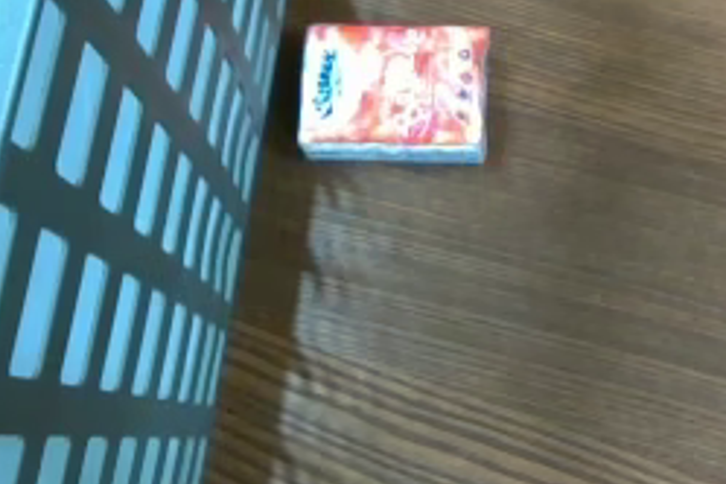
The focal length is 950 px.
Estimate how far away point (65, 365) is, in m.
0.174
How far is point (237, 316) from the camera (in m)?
0.380
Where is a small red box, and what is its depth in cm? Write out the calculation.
Position in the image: (392, 74)
Edge pixels: (301, 94), (485, 94)
Apparent size = 485 - 301 = 184 px
Actual size ≈ 7.2 cm
Distance = focal length · actual size / apparent size = 950 · 7.2 / 184 = 37.2 cm
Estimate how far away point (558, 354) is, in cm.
36.5
